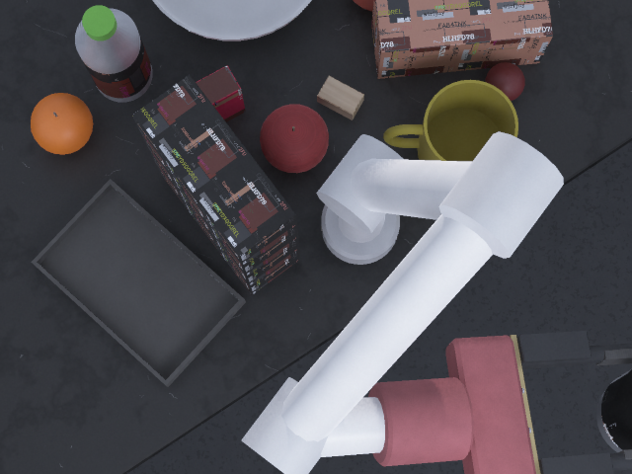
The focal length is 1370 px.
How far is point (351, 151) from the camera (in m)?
1.19
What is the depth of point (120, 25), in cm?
128.2
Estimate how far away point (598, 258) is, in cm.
208.2
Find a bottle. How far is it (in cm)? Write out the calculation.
Pixel: (114, 53)
Edges: (86, 66), (140, 39)
Apparent span = √((140 - 86)² + (66 - 39)²) = 60 px
Actual span ≈ 5.7 cm
Distance from the camera = focal length · actual span / apparent span = 1370 · 5.7 / 60 = 130.2 cm
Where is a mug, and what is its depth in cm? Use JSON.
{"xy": [458, 122], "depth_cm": 139.8}
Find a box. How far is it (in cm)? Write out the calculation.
Pixel: (457, 35)
Edges: (374, 39), (550, 23)
Apparent span = √((550 - 374)² + (39 - 23)²) = 177 px
Actual span ≈ 17.2 cm
Distance from the camera = focal length · actual span / apparent span = 1370 · 17.2 / 177 = 133.1 cm
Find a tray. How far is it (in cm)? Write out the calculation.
Pixel: (138, 282)
Edges: (71, 219), (206, 343)
Apparent span = √((206 - 71)² + (343 - 219)²) = 183 px
Actual span ≈ 18.5 cm
Distance from the camera = focal length · actual span / apparent span = 1370 · 18.5 / 183 = 138.5 cm
